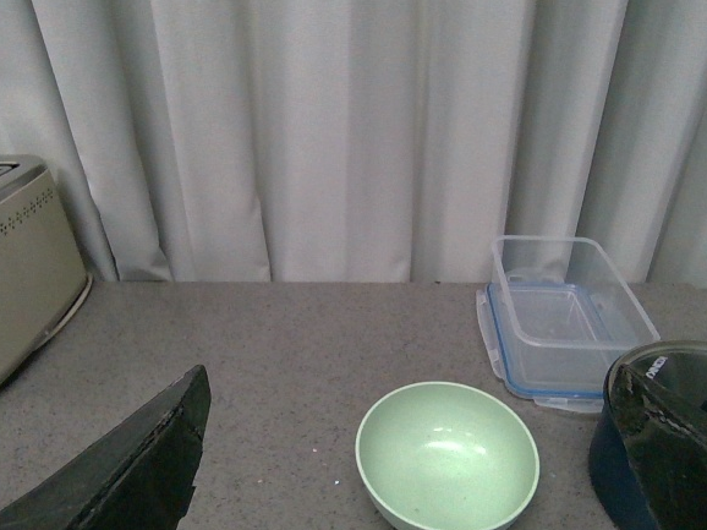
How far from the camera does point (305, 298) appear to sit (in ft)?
2.06

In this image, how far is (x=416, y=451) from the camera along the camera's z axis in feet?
1.36

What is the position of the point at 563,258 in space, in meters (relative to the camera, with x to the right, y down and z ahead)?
(0.272, -0.008, 0.625)

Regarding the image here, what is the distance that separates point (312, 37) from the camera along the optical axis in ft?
1.65

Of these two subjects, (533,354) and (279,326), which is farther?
(279,326)

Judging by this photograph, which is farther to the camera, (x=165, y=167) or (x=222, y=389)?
(x=165, y=167)

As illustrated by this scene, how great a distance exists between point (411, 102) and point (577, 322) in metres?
0.33

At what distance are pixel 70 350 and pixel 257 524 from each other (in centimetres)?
32.2

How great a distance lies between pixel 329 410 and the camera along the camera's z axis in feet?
1.52

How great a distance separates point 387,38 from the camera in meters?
0.51

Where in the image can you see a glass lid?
(692, 369)

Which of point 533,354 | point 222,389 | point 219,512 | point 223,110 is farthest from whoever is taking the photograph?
point 223,110

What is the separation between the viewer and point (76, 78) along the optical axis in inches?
20.33

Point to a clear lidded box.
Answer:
(565, 318)

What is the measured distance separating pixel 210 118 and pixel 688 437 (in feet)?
1.80

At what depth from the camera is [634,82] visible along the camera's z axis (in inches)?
21.86

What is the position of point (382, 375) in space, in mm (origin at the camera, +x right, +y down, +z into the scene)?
(30, 114, 506)

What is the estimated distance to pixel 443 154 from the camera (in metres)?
0.58

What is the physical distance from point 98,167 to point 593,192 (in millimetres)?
618

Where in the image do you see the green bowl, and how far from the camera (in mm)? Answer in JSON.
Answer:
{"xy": [447, 464], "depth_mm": 407}
